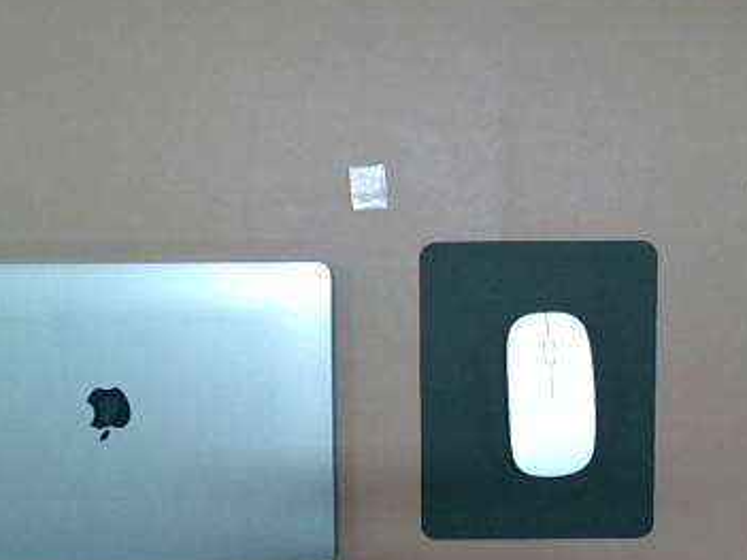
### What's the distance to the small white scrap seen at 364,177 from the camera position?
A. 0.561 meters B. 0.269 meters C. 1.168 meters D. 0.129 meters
A

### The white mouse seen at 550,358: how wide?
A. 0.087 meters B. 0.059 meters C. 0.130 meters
B

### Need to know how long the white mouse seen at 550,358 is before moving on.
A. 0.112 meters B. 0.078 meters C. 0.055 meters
A

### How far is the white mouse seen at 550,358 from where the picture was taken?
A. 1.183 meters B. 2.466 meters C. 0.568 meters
C

